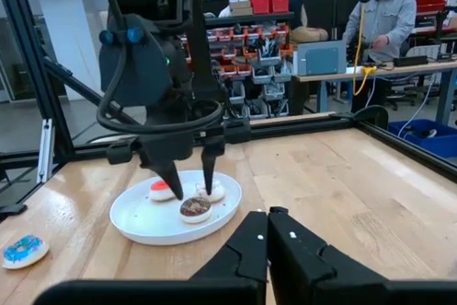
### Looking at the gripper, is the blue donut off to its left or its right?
left

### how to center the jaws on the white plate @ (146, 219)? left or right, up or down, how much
left 5.7 inches / down 6.8 inches

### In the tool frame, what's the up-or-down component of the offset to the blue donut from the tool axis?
down 6.8 inches

